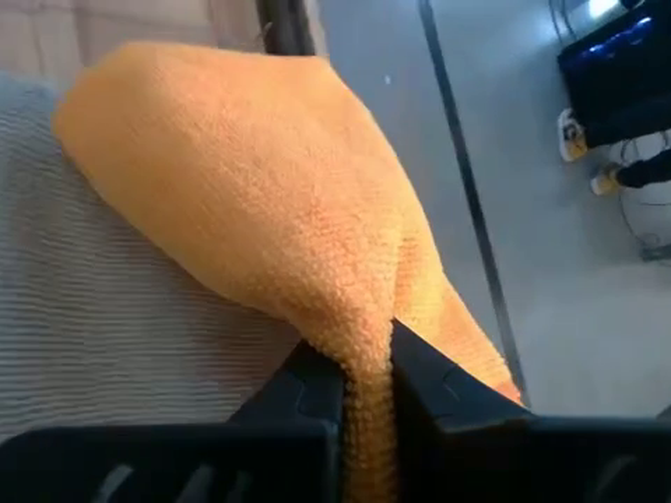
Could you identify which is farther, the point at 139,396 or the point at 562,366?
the point at 562,366

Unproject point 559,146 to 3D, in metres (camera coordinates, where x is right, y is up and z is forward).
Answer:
(1.125, 0.531, 2.338)

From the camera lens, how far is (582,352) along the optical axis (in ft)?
6.83

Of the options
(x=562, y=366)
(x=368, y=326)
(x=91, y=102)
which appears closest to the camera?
(x=368, y=326)

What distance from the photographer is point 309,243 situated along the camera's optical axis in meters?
0.09

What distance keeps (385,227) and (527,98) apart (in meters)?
2.45

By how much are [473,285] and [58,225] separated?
1739 millimetres

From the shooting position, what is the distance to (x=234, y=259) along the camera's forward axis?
0.09 metres

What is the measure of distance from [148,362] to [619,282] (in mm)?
2757

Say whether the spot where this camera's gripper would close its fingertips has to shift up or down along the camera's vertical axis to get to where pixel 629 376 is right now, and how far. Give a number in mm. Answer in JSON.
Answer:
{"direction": "down", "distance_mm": 596}

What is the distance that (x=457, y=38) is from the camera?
201.6 centimetres

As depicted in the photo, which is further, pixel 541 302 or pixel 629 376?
pixel 629 376

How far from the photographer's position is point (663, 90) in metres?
2.15

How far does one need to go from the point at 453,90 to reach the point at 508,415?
2038 millimetres

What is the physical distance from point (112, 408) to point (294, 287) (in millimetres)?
67

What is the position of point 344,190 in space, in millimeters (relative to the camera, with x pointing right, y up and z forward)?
(2, 14, 105)

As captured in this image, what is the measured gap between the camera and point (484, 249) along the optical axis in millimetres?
1827

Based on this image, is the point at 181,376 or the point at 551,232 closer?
the point at 181,376

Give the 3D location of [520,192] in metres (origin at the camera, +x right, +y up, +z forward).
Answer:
(0.820, 0.264, 2.061)

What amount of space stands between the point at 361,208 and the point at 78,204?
81mm

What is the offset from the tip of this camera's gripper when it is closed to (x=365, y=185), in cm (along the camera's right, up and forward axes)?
(0.2, 3.5, 0.1)

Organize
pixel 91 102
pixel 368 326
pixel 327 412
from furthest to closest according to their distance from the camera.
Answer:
pixel 91 102 → pixel 368 326 → pixel 327 412

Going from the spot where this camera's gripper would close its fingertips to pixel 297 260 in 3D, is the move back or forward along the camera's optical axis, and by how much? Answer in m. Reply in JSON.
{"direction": "back", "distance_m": 0.022}

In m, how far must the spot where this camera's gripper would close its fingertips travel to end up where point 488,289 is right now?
1.79

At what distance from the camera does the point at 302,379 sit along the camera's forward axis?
0.07 metres

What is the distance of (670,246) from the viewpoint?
8.478 feet

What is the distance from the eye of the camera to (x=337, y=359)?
7.8cm
